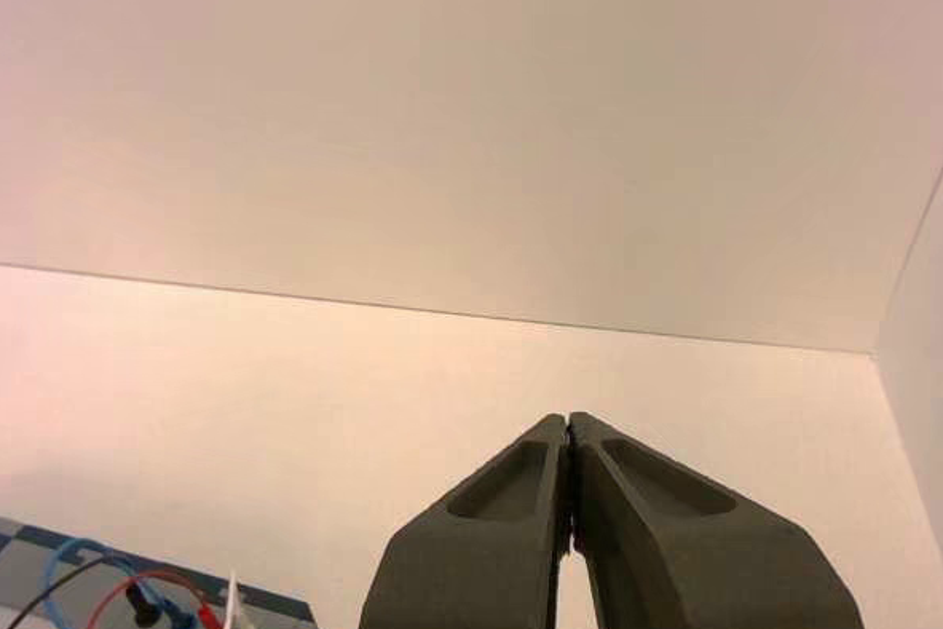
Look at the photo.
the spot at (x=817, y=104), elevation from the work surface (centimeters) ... 24.4
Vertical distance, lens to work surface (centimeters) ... 46.5
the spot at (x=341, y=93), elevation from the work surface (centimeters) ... 22.5
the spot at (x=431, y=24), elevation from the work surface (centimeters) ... 28.6
